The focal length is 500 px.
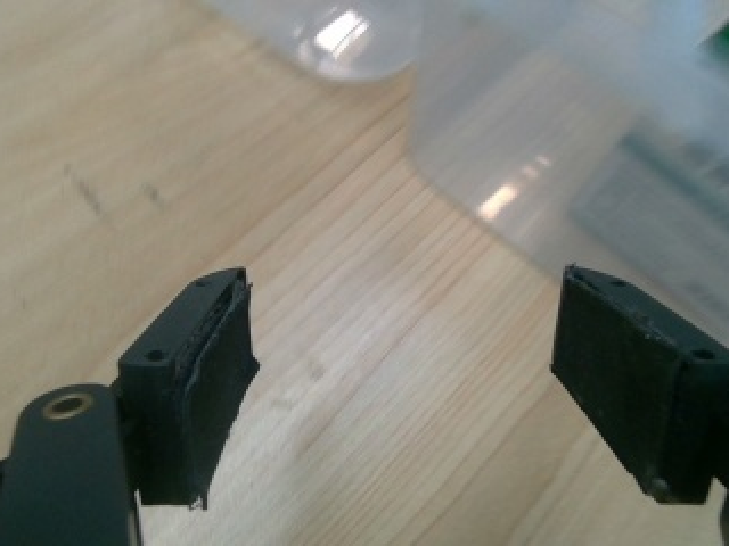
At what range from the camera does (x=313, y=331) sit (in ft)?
0.593

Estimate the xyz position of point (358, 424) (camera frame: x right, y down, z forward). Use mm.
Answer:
(-2, 51, 168)

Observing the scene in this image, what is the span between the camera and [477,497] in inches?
6.28

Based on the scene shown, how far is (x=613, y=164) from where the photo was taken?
13.5 cm

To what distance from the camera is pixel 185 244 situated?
0.194m

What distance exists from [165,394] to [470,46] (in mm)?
127

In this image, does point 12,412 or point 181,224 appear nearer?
point 12,412

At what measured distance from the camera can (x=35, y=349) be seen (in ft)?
0.572

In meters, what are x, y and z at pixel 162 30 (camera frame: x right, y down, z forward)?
(-0.100, -0.120, 0.241)

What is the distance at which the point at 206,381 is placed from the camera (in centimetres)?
7.7

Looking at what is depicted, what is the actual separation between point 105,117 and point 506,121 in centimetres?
17.4

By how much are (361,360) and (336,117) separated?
112 millimetres

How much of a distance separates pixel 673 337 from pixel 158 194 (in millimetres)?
188

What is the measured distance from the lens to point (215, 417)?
3.19 inches

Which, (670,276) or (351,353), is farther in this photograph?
(351,353)

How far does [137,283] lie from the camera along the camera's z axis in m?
0.186

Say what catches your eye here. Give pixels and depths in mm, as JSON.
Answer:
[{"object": "box wall", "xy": [657, 194], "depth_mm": 133}]

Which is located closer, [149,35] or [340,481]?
[340,481]
